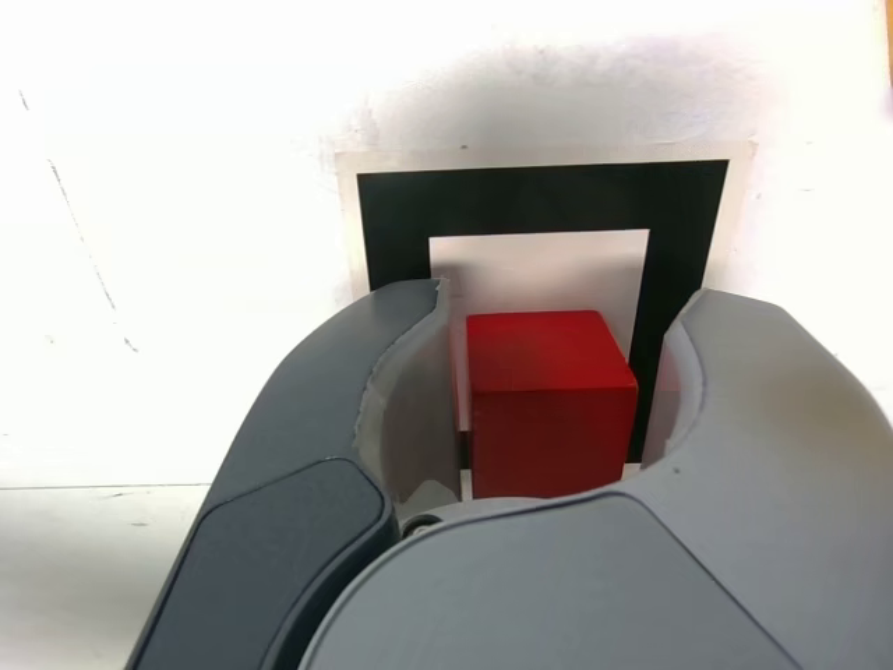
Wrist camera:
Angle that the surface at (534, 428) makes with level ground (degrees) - 5°
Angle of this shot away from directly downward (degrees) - 30°
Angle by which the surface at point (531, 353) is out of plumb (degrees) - 0°
